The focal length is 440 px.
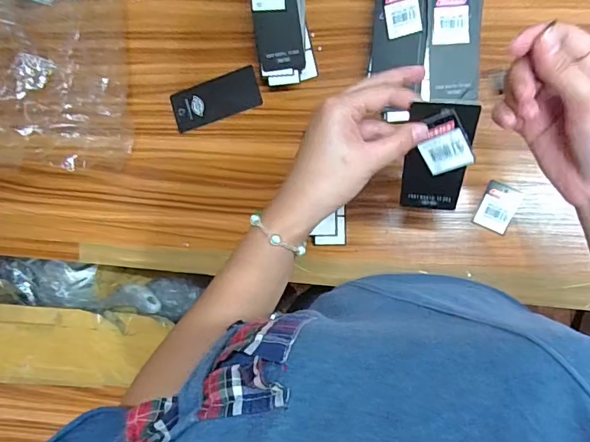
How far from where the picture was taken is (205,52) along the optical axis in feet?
1.935

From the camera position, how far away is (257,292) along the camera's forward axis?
12.68 inches

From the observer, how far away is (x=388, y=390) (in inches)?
7.28

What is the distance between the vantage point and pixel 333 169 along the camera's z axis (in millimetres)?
307

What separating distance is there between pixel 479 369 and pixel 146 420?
15.1 cm

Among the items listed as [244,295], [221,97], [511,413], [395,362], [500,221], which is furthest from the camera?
[221,97]

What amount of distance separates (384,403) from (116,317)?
0.462 metres

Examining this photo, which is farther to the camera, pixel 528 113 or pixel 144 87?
pixel 144 87

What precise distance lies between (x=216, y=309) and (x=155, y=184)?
0.281m

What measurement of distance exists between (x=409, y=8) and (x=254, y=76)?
0.184m

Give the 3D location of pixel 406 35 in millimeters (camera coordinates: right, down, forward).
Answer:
(119, -193, 469)

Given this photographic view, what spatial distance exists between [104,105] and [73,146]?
0.061 m

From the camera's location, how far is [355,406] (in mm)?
178

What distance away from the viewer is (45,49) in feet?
1.915

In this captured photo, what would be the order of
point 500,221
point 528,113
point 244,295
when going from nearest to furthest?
point 528,113
point 244,295
point 500,221

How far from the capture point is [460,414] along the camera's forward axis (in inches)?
6.80

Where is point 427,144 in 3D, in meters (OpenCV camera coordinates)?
(0.103, -0.058, 0.333)

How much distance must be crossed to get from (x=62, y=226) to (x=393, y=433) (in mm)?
532

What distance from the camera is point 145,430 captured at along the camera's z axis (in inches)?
7.47

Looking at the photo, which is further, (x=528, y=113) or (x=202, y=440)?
(x=528, y=113)

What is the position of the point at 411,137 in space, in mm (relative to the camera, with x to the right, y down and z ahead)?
(86, -60, 317)

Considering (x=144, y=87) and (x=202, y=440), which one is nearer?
(x=202, y=440)

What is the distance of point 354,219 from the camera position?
0.495 m
